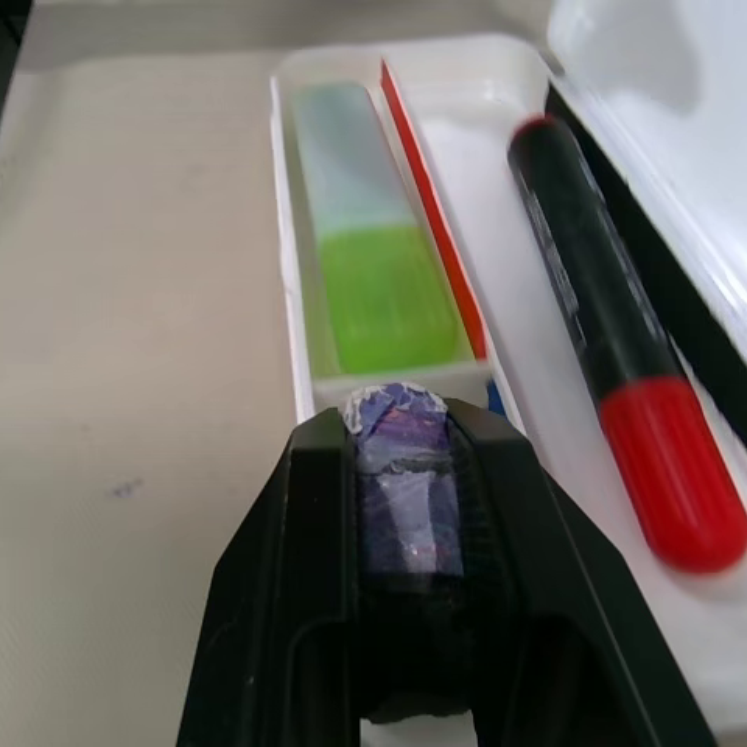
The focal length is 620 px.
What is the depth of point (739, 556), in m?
0.106
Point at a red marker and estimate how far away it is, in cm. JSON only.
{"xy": [682, 490], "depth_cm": 10.8}
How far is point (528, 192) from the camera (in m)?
0.164
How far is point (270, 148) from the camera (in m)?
0.211
